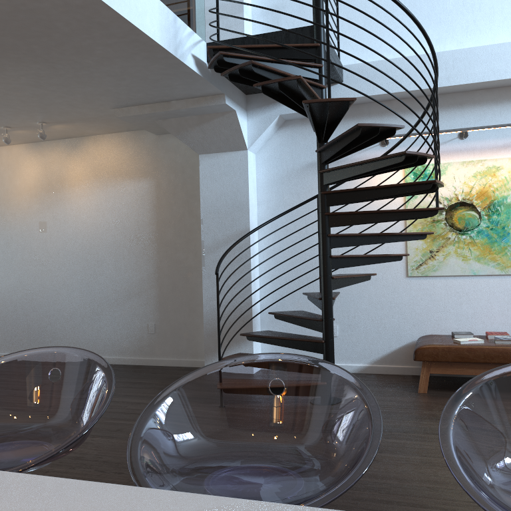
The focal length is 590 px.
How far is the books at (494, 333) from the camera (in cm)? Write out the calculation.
Opposite edges: (485, 334), (509, 335)
Real size: about 23.2 cm
Size in pixels = sqrt((509 - 485)^2 + (335 - 334)^2) = 24 px
Distance from the camera = focal length * real size / size in pixels = 590 * 23.2 / 24 = 570.3 cm
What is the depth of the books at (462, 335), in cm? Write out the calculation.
Opposite edges: (451, 335), (473, 335)
Real size: about 22.6 cm
Size in pixels = 473 - 451 = 22 px
Distance from the camera = focal length * real size / size in pixels = 590 * 22.6 / 22 = 606.1 cm
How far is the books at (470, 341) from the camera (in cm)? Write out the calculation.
Opposite edges: (454, 341), (484, 340)
Real size: about 28.5 cm
Size in pixels = sqrt((484 - 454)^2 + (341 - 340)^2) = 30 px
Distance from the camera = focal length * real size / size in pixels = 590 * 28.5 / 30 = 560.5 cm
